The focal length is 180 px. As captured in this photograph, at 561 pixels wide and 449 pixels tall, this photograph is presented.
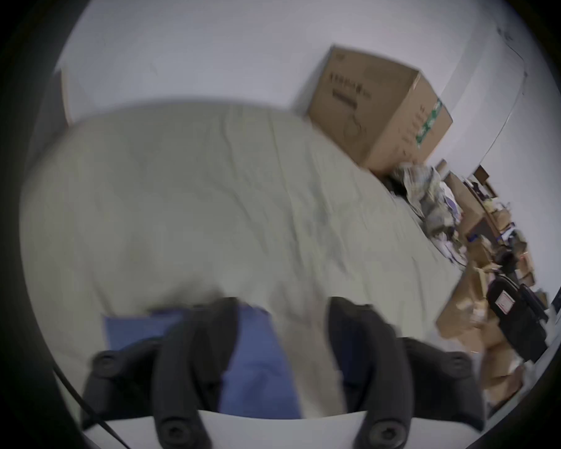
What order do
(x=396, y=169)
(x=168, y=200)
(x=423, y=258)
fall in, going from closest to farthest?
(x=168, y=200) < (x=423, y=258) < (x=396, y=169)

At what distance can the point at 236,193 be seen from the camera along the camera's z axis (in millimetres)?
361

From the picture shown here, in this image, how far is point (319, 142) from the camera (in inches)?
27.72

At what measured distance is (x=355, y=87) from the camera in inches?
23.84

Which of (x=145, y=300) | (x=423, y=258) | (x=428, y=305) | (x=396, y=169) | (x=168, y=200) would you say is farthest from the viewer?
(x=396, y=169)

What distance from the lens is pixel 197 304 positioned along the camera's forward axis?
0.688ft

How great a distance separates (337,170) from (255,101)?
0.670 metres

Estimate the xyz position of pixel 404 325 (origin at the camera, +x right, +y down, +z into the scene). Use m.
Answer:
(0.269, 0.221, 0.277)

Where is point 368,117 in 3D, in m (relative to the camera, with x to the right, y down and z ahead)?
(0.373, -0.451, 0.591)

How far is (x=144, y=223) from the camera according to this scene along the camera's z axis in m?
0.254

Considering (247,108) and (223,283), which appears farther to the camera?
(247,108)

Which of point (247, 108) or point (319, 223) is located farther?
point (247, 108)

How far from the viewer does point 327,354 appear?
0.216 meters

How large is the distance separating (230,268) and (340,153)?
683 mm

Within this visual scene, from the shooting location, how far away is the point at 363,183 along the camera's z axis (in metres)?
0.592

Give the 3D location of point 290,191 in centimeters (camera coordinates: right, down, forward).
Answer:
(2.4, -8.0, 41.9)

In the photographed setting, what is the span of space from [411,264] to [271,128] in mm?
695

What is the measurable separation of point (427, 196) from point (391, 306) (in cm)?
58.2

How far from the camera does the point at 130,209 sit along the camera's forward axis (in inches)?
10.15

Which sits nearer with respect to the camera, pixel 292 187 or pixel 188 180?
pixel 188 180

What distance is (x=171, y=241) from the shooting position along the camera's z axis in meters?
0.256

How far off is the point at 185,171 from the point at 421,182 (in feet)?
2.906

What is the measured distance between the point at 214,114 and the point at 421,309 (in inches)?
37.77
